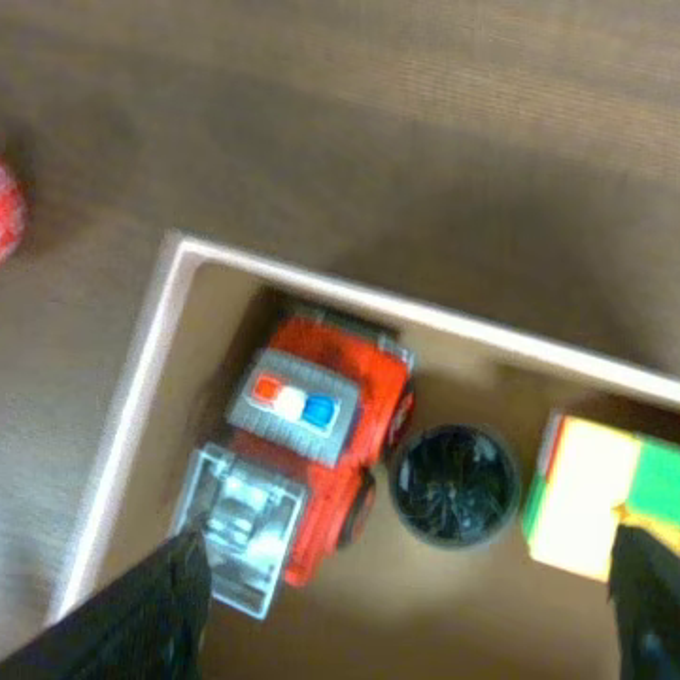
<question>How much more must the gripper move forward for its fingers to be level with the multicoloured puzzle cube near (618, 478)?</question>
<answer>Around 10.2 cm.</answer>
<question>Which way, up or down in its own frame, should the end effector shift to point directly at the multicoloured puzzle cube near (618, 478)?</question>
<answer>Down.</answer>
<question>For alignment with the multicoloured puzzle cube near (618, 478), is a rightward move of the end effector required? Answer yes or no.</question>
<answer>Yes.</answer>
